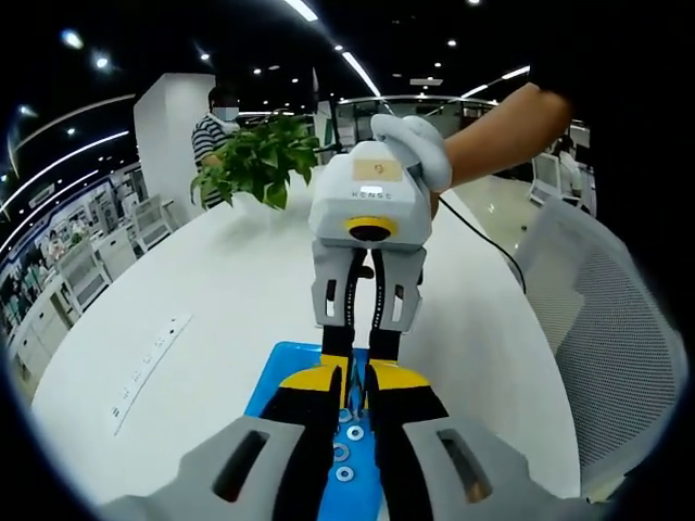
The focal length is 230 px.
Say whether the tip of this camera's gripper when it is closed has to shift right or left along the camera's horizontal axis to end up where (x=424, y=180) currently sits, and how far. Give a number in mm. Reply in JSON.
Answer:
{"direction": "right", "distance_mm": 38}

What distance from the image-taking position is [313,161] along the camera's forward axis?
610 mm

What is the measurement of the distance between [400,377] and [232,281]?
0.433m

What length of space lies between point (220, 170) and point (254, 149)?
11.8 cm

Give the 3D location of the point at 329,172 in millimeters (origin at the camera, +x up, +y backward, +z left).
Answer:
(48, -116, 12)

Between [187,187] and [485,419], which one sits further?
[187,187]

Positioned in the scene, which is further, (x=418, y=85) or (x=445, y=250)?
(x=418, y=85)

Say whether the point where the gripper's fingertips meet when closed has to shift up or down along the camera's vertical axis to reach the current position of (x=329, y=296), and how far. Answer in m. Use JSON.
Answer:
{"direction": "up", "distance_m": 0.033}

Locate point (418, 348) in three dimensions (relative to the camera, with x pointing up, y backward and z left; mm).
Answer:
(-105, -257, -80)

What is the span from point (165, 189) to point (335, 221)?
321.9 cm

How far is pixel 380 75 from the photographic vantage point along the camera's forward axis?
12.759ft

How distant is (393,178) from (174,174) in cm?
325.4

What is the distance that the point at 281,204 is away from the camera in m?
0.591

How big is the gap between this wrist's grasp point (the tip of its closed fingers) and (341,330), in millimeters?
47

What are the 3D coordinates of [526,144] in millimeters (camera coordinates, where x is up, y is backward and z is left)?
(126, -169, -186)

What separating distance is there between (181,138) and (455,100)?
5.900m

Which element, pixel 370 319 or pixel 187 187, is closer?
pixel 370 319

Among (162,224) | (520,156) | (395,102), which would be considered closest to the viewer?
(520,156)

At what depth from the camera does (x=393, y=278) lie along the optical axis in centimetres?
16.4

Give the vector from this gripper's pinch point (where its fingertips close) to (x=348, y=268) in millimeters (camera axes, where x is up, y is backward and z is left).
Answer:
(54, -53, 7)

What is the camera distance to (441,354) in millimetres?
245

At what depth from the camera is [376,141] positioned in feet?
0.389

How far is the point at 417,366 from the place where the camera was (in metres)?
0.237

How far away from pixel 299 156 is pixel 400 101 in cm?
583.2

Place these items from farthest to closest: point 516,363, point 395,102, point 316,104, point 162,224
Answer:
point 395,102, point 162,224, point 316,104, point 516,363

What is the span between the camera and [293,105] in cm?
442.2

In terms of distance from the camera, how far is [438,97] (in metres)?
4.421
